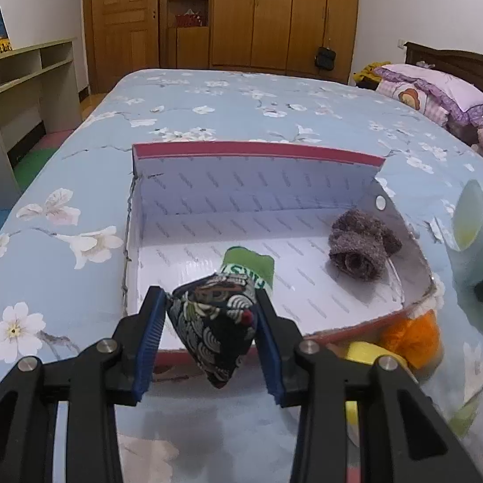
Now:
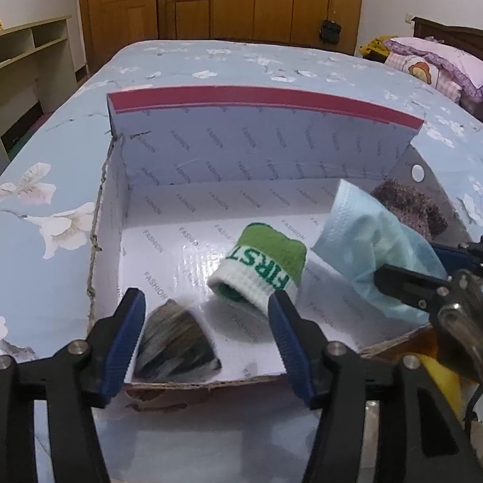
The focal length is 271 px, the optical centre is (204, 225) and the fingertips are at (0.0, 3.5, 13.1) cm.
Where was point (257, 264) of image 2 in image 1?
[240, 275]
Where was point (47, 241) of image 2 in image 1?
[77, 255]
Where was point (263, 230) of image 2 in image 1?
[245, 250]
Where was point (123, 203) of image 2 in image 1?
[140, 227]
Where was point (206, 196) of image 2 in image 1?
[204, 223]
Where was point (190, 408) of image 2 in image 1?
[192, 379]
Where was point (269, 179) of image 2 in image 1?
[254, 210]
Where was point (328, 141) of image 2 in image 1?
[301, 179]
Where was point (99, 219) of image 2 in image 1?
[128, 239]
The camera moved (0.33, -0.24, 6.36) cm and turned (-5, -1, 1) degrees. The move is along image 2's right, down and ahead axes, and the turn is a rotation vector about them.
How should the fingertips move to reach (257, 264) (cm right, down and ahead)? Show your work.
Same point in image 1: (240, 275)
Lens distortion: too large to triangulate
Depth ≈ 14.5 cm
Right of the camera = (x - centre x) · depth / focal length = (257 - 204) · 14.5 / 271 = 2.8 cm
Down from the camera = (y - centre y) · depth / focal length = (264 - 225) · 14.5 / 271 = 2.1 cm
Offset = (right, down, depth) - fingertips = (2.8, 2.1, 14.5) - (0.0, 3.5, 13.1) = (2.8, -1.4, 1.4) cm
Would closing now pinch that exact spot? no
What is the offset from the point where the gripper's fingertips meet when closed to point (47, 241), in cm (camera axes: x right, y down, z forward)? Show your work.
Same point in image 1: (77, 255)
Lens distortion: too large to triangulate
Depth ≈ 19.5 cm
Right of the camera ≈ -12.9 cm
Down from the camera ≈ 1.3 cm
Offset = (right, down, depth) - fingertips = (-12.9, 1.3, 19.5) - (0.0, 3.5, 13.1) = (-12.9, -2.2, 6.4) cm
Would closing now pinch that exact spot? no
